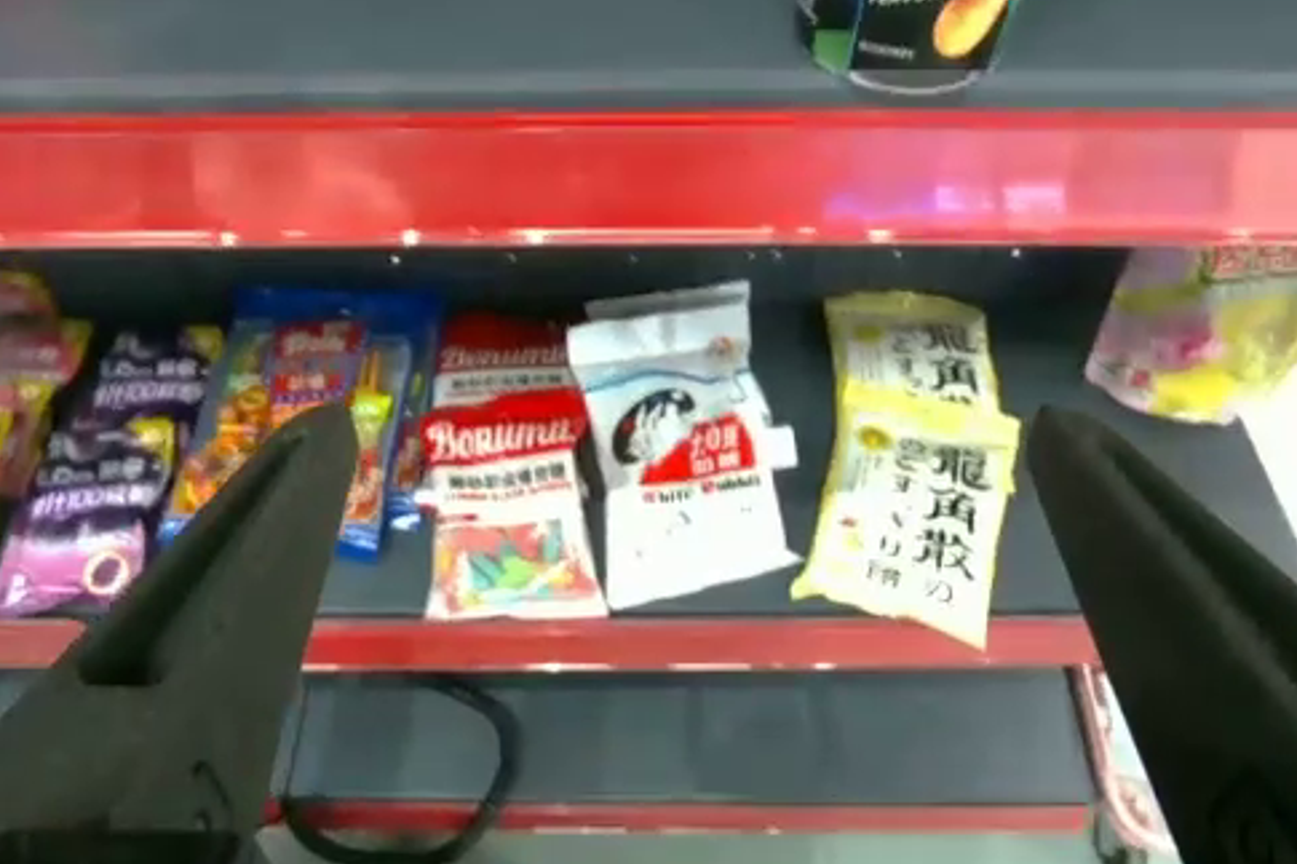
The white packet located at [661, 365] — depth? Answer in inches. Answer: It's 26.7 inches away.
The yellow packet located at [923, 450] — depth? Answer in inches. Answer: It's 26.5 inches away.
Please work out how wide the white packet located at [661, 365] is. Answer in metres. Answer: Maybe 0.122 metres.
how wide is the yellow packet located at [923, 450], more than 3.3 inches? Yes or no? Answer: Yes
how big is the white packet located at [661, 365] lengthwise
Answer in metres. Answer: 0.212 metres end to end.
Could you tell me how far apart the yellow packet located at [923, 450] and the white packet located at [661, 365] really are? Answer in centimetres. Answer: Estimated: 20.9 centimetres.
